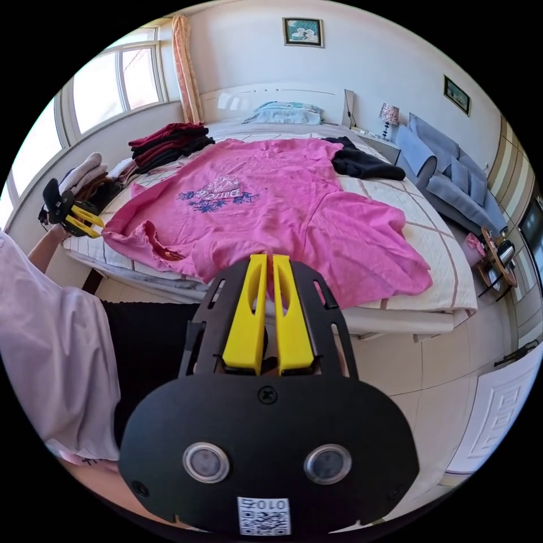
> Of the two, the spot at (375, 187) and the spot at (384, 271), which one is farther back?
The spot at (375, 187).
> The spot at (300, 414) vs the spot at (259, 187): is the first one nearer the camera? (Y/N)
Y.
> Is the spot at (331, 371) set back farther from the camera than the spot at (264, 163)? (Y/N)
N.
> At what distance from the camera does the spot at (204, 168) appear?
17.4 inches.
